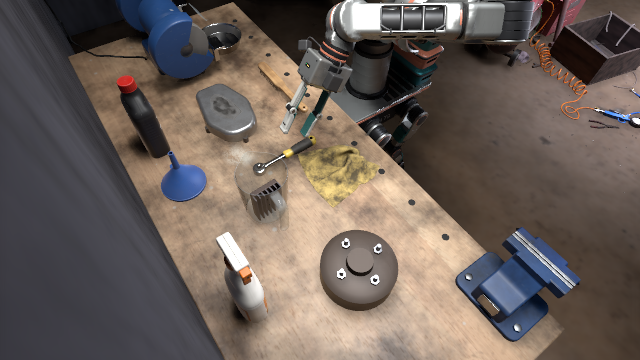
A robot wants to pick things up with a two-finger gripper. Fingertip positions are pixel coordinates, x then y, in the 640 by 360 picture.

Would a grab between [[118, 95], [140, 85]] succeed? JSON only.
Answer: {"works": true}

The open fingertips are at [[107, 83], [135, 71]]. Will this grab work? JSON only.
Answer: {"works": false, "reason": "misses"}

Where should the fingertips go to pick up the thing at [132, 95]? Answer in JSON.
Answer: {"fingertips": [[115, 94], [144, 86]]}

